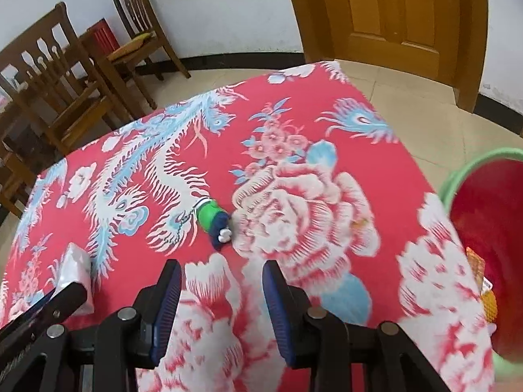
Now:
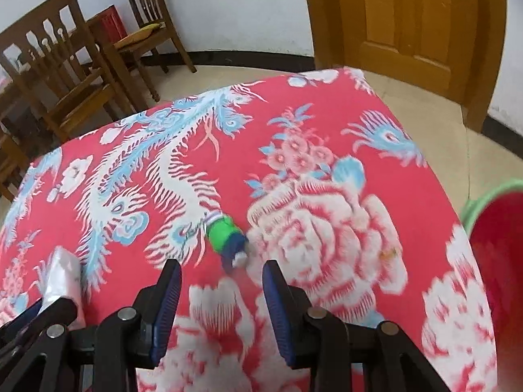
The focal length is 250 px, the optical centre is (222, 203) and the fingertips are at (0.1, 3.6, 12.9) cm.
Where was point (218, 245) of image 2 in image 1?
[206, 225]
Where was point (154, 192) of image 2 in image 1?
[153, 188]
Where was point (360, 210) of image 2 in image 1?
[332, 186]
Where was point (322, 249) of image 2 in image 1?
[298, 222]
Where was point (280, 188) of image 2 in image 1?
[260, 173]
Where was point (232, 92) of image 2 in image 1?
[218, 94]
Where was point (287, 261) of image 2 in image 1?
[268, 235]
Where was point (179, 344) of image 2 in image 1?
[177, 314]
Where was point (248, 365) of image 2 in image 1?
[238, 328]
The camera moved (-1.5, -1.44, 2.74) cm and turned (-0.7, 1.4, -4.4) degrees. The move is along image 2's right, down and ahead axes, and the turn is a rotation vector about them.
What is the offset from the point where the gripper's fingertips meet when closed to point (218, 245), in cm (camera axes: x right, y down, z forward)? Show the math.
In image 1: (206, 225)
Lens distortion: small
Without the rotation = (206, 225) rotated by (0.7, -1.4, 4.4) degrees = (198, 220)
Shift in y = 220 − 245 = -25 px
Pixels from centre = 220 − 203 = 17 px
Depth = (focal length × move down − pixels from centre × move ahead) / shift = (250 × (-1.44) − 17 × 2.74) / (-25) = (-360 − 46.58) / (-25) = -406.58 / (-25) = 16.3 cm
Right of the camera = (x − centre x) × depth / focal length = (218 − 222) × 16.3 / 250 = -0.3 cm
Down from the camera = (y − centre y) × depth / focal length = (245 − 203) × 16.3 / 250 = 2.7 cm
From the fingertips = (right, down, depth) − fingertips = (-0.3, 2.7, 16.3) − (0.1, 3.6, 12.9) = (-0.4, -0.9, 3.4) cm
Between the fingers? no
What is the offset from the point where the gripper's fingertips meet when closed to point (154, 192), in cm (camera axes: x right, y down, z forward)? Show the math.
In image 1: (153, 188)
Lens distortion: small
Without the rotation = (153, 188) rotated by (0.7, -1.4, 4.4) degrees = (148, 179)
Shift in y = 179 − 192 = -13 px
Pixels from centre = 179 − 203 = -24 px
Depth = (focal length × move down − pixels from centre × move ahead) / shift = (250 × (-1.44) − (-24) × 2.74) / (-13) = (-360 − (-65.76)) / (-13) = -294.24 / (-13) = 22.6 cm
Right of the camera ≈ -6.3 cm
Down from the camera ≈ -1.0 cm
From the fingertips = (right, down, depth) − fingertips = (-6.3, -1.0, 22.6) − (0.1, 3.6, 12.9) = (-6.4, -4.6, 9.7) cm
Between the fingers? no
